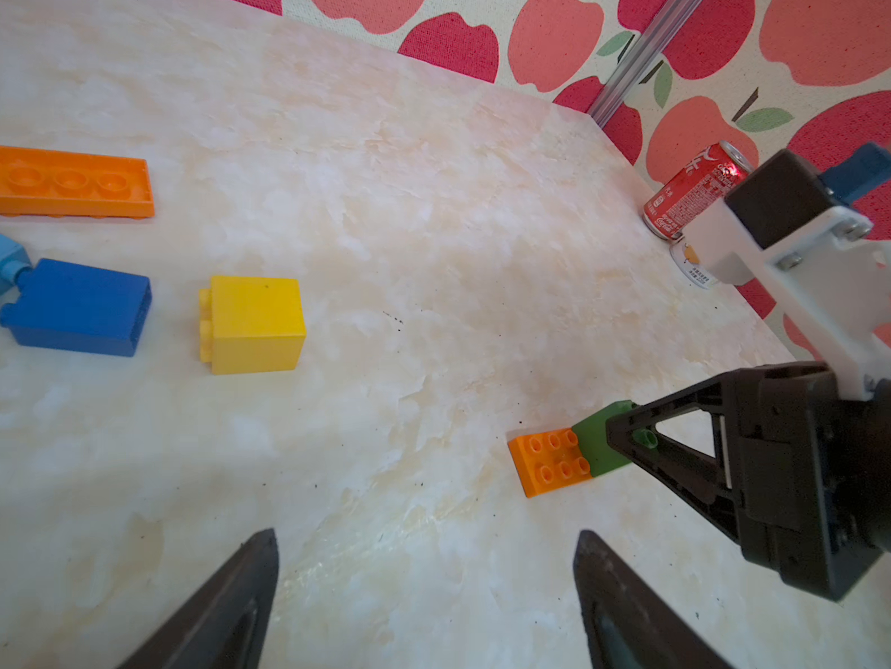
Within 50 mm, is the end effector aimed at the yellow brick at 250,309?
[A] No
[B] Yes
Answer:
[A]
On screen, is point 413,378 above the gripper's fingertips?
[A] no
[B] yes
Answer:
[B]
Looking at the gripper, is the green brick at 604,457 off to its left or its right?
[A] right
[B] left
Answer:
[A]
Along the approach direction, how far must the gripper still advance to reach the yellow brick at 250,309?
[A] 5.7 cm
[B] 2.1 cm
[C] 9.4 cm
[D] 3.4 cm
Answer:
[C]
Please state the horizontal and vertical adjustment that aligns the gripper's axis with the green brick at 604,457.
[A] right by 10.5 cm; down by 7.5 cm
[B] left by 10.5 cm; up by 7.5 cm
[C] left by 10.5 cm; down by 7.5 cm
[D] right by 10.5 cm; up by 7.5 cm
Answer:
[A]
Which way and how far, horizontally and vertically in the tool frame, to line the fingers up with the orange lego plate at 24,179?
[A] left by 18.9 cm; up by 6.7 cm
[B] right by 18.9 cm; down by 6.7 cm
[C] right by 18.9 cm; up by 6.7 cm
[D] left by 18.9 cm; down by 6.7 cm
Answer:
[A]
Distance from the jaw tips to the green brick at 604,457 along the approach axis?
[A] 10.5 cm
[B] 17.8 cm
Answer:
[A]
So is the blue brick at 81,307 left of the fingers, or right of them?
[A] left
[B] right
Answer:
[A]
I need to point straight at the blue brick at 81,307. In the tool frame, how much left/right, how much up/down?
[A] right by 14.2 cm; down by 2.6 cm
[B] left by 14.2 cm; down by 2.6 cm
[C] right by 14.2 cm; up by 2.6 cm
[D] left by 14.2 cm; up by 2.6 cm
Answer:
[D]
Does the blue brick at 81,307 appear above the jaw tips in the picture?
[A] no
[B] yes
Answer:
[B]
